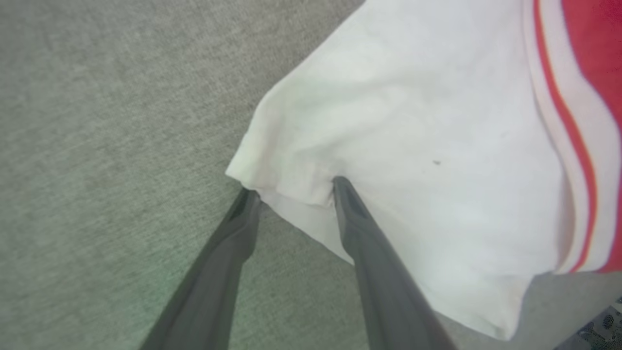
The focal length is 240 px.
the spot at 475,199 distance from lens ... 108 mm
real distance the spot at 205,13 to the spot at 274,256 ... 97 mm
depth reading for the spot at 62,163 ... 82 mm
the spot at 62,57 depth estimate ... 82 mm
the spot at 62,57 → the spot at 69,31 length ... 10 mm
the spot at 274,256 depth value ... 94 mm
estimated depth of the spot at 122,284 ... 86 mm
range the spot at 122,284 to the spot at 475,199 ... 152 mm
